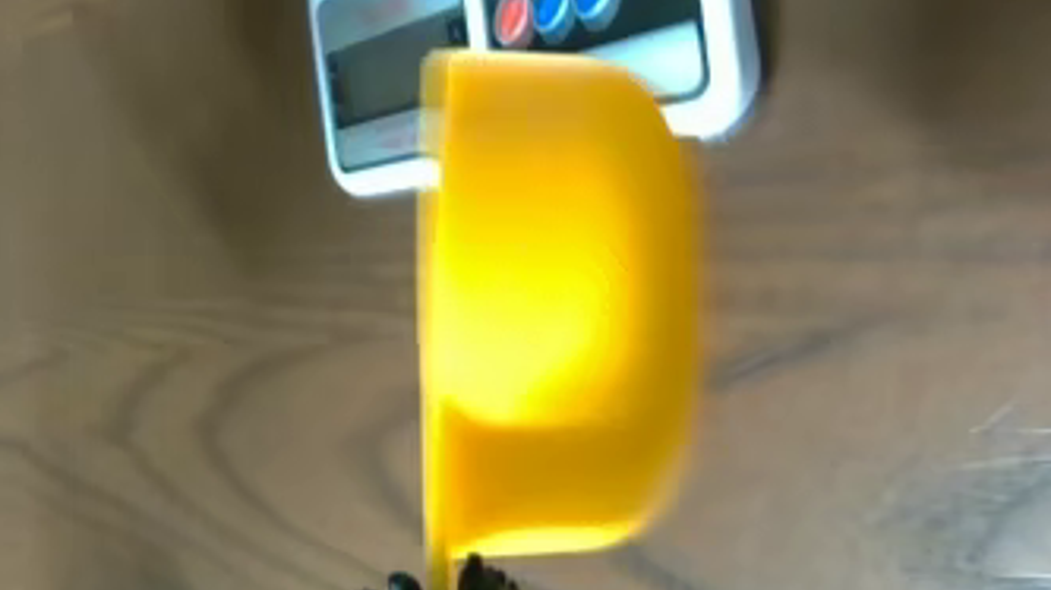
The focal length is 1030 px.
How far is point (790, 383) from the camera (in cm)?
22.7
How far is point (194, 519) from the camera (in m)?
0.445
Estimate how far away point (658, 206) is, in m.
0.103
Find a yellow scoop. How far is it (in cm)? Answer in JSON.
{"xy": [563, 209], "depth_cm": 10.1}
